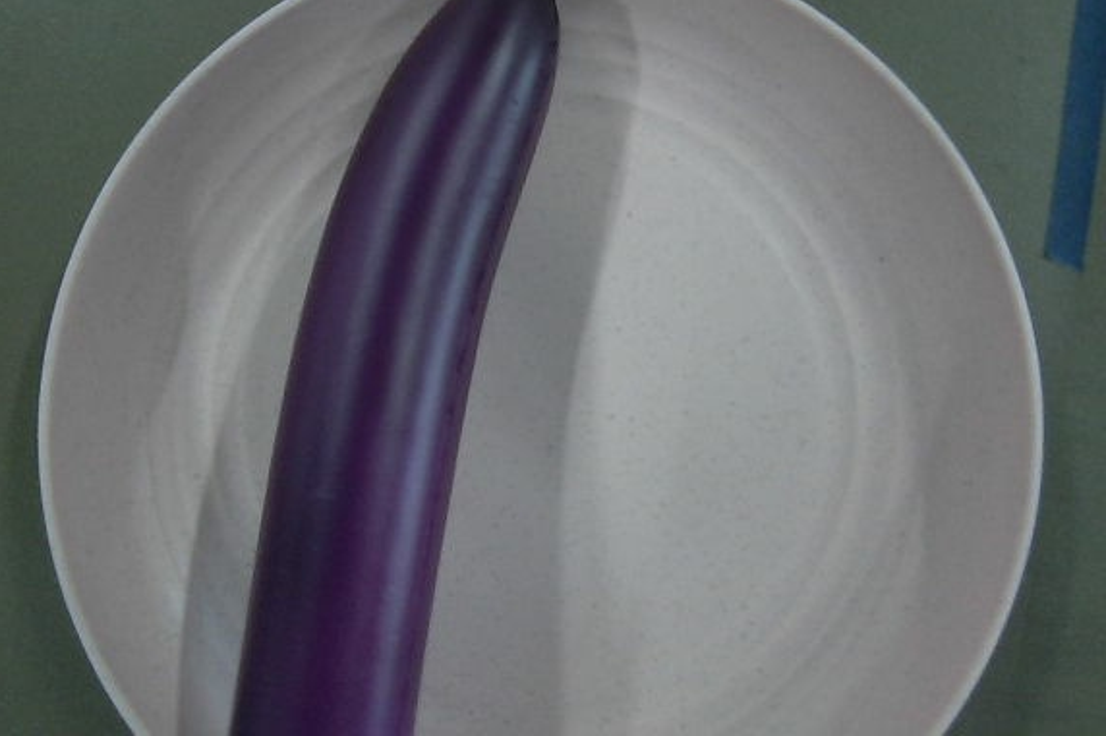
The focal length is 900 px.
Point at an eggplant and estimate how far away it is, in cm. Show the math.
Location: (374, 402)
Edges: (298, 334), (470, 371)
Apparent span = sqrt((470 - 298)**2 + (371 - 334)**2) = 176 px
True span ~ 3.9 cm
Distance from the camera = focal length * true span / apparent span = 900 * 3.9 / 176 = 19.9 cm
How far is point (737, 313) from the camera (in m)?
0.228
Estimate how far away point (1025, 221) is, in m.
0.231
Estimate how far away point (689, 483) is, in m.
0.223
